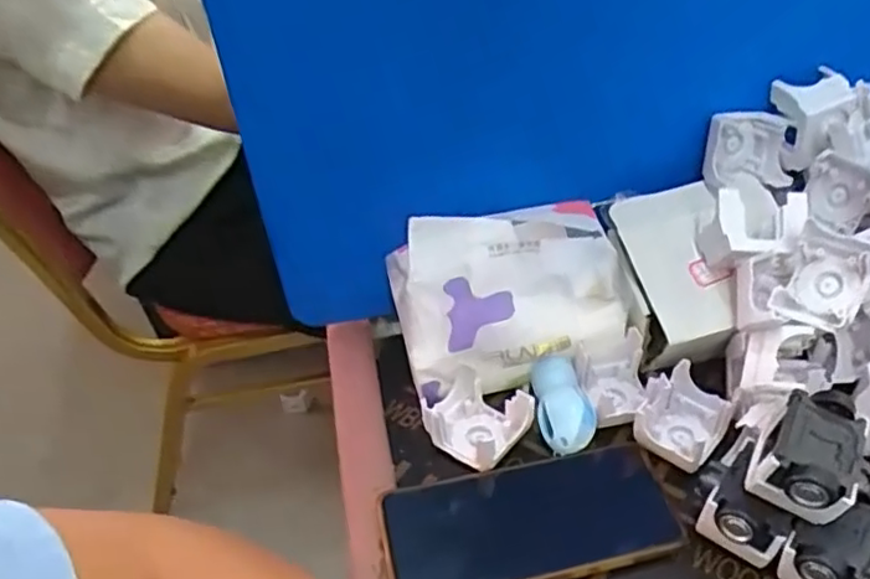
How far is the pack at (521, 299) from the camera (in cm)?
46.5
